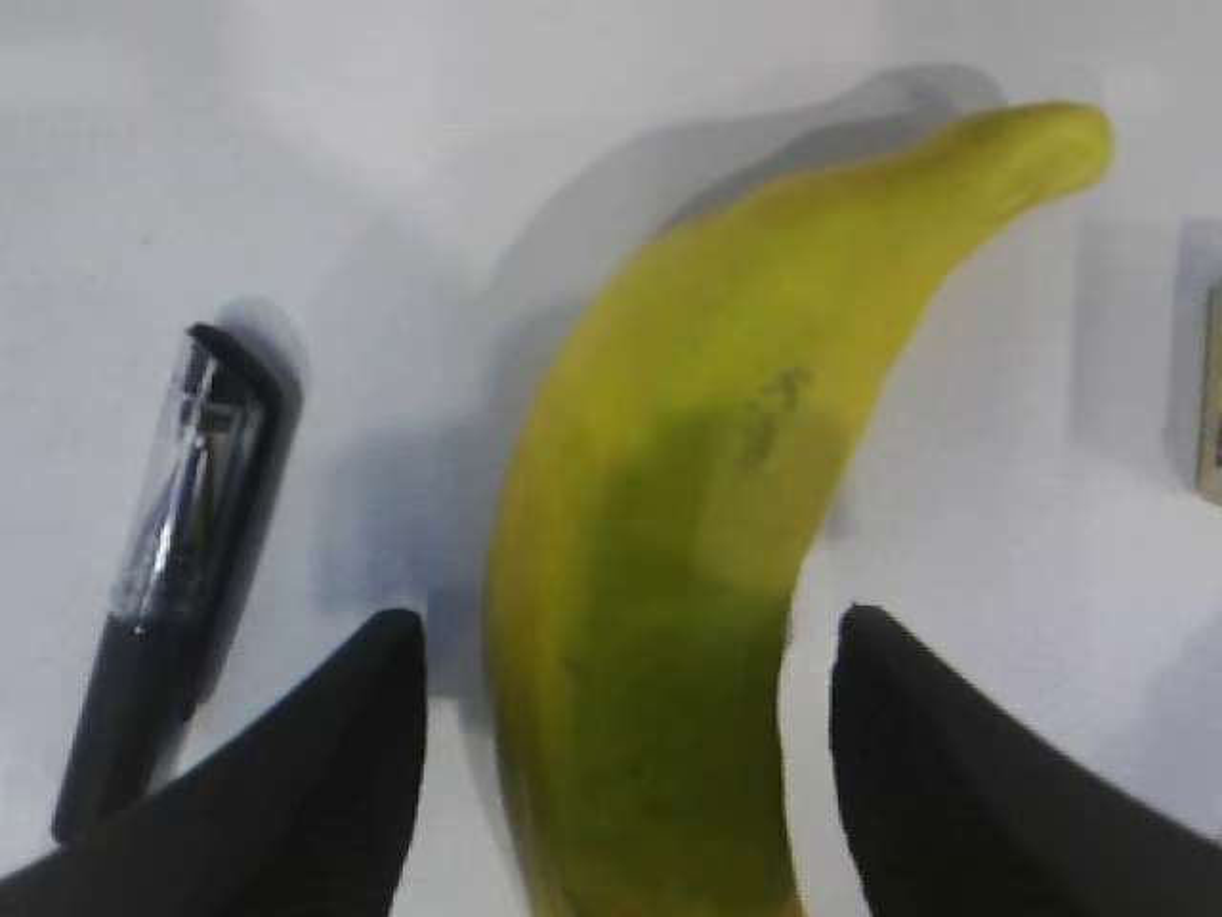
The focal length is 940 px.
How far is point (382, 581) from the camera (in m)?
0.13
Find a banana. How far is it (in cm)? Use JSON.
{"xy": [701, 409], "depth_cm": 9.6}
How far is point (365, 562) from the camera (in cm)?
12.7
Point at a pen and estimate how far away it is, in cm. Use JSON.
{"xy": [222, 409], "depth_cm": 11.6}
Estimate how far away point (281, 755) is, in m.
0.08
